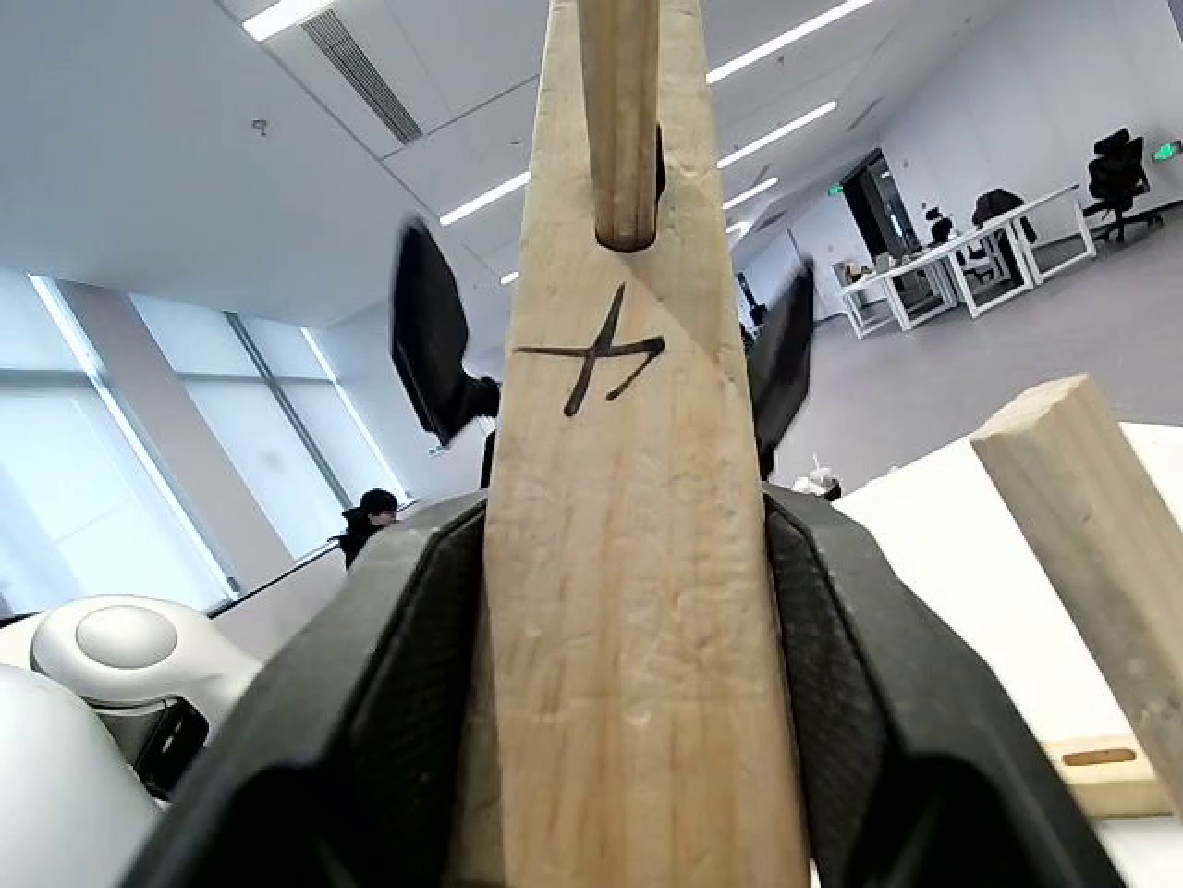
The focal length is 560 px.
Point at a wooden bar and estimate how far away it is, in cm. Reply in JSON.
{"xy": [618, 28], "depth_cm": 7.8}
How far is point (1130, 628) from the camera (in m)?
0.15
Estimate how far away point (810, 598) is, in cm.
6.8
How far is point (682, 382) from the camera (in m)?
0.09
